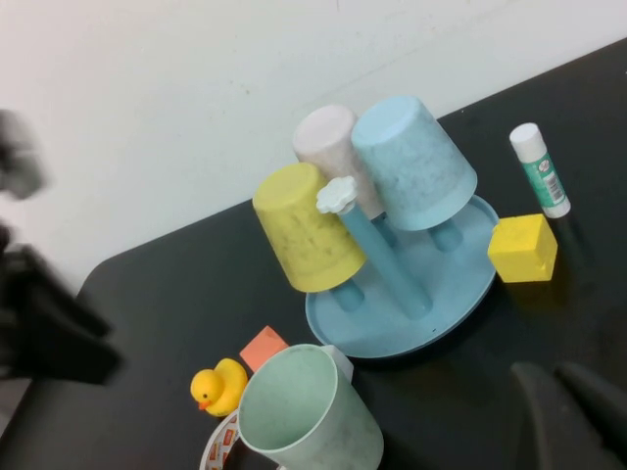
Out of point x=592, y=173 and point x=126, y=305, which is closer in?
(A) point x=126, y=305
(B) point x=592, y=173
B
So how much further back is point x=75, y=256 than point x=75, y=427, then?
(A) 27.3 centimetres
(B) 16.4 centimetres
A
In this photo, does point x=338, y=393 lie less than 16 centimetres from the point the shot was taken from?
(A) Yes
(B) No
B
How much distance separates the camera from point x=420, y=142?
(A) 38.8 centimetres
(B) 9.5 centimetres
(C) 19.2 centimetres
A
